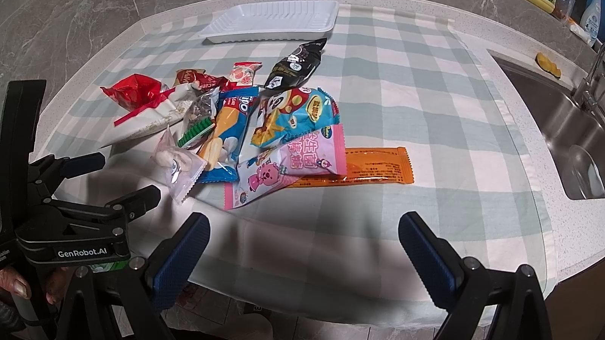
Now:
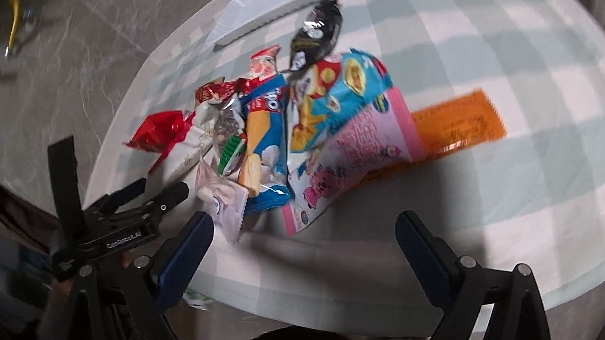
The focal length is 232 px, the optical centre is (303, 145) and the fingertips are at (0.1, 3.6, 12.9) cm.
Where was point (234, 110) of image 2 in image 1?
[212, 100]
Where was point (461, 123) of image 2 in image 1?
[381, 165]
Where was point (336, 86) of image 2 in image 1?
[299, 110]
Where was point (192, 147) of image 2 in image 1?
[161, 116]
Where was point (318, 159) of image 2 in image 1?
[268, 155]
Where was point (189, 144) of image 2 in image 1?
[159, 113]
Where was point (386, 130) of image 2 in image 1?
[324, 150]
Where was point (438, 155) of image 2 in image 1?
[356, 180]
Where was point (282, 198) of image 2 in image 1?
[230, 178]
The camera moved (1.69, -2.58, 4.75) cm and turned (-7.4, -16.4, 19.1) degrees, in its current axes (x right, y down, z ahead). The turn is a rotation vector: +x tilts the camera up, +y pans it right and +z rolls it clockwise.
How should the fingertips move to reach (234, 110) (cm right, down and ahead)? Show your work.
Same point in image 1: (212, 100)
Lens distortion: too large to triangulate
Estimated depth ≈ 21.3 cm
Right of the camera ≈ -6.6 cm
Down from the camera ≈ -3.4 cm
From the fingertips = (right, down, depth) - fingertips = (-6.6, -3.4, 21.3) - (0.1, 3.6, 12.9) = (-6.7, -7.0, 8.4) cm
Would closing now pinch that exact spot? no
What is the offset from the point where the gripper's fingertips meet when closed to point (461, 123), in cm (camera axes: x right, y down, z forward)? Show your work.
Same point in image 1: (381, 165)
Lens distortion: too large to triangulate
Estimated depth ≈ 12.9 cm
Right of the camera ≈ 10.6 cm
Down from the camera ≈ -1.5 cm
From the fingertips = (right, down, depth) - fingertips = (10.6, -1.5, 12.9) - (0.1, 3.6, 12.9) = (10.5, -5.1, 0.0) cm
Would closing now pinch that exact spot? no
